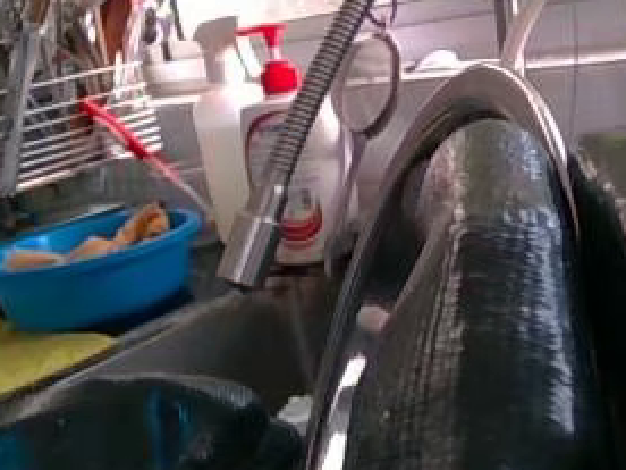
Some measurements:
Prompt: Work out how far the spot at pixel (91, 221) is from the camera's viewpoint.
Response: Roughly 0.793 m.

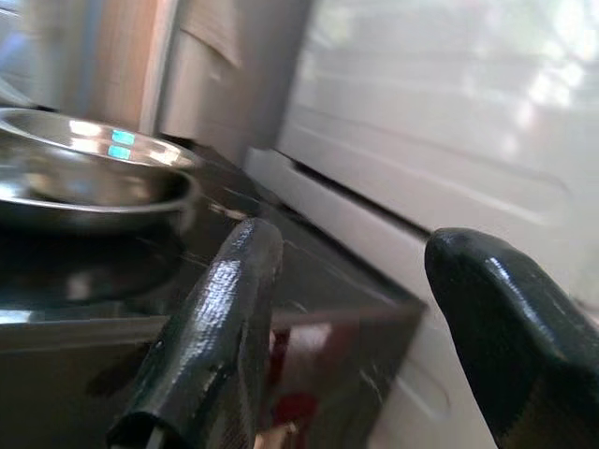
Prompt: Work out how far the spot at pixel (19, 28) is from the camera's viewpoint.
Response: Roughly 0.434 m.

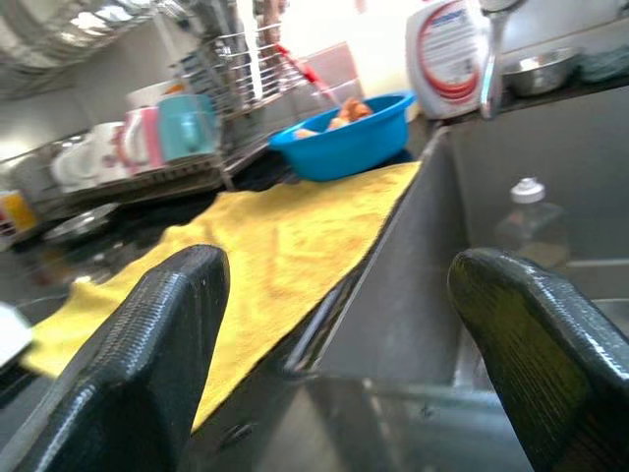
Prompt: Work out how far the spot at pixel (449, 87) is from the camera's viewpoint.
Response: Roughly 0.474 m.

